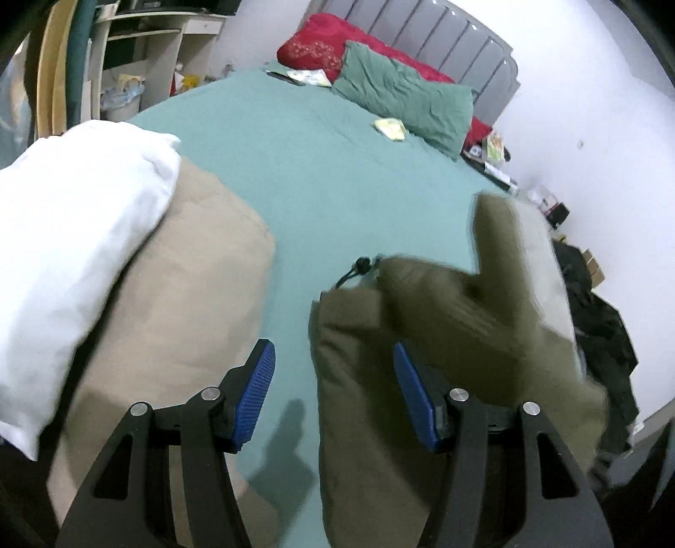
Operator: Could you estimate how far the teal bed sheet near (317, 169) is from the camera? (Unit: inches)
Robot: Close to 16.0 inches.
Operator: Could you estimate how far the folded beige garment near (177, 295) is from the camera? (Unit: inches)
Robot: Close to 5.2 inches.
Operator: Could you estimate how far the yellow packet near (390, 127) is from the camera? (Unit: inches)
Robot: Close to 28.5 inches.
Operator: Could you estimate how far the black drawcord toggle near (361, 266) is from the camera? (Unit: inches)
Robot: Close to 11.7 inches.
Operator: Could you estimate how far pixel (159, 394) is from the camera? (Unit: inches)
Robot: Close to 3.9 inches.
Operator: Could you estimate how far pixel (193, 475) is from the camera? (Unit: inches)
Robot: Close to 1.6 inches.
